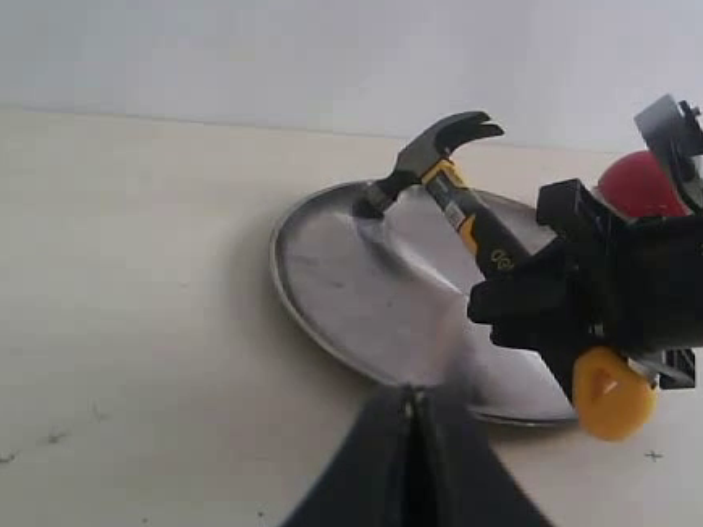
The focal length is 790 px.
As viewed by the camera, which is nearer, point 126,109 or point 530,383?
point 530,383

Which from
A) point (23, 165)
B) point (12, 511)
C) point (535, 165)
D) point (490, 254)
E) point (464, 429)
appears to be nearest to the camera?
point (464, 429)

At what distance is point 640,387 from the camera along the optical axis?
0.347 metres

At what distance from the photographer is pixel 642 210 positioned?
582 mm

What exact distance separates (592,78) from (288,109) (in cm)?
27.8

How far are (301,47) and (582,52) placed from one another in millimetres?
251

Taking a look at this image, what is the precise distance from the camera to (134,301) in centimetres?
45.9

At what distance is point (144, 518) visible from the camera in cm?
34.1

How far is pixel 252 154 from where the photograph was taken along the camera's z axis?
640 millimetres

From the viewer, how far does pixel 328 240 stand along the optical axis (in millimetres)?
540

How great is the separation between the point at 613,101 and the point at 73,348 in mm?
533

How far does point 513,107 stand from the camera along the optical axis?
0.714 metres

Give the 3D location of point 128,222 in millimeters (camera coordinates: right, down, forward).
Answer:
(-143, -27, 526)

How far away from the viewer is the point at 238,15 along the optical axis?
0.615 metres

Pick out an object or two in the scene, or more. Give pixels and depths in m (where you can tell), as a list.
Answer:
- hammer (433, 147)
- plate (343, 286): 0.501 m

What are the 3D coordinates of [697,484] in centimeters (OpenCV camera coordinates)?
(17.9, 11.4, 40.8)

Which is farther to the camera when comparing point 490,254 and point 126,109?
point 126,109

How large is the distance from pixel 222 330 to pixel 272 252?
0.066 m
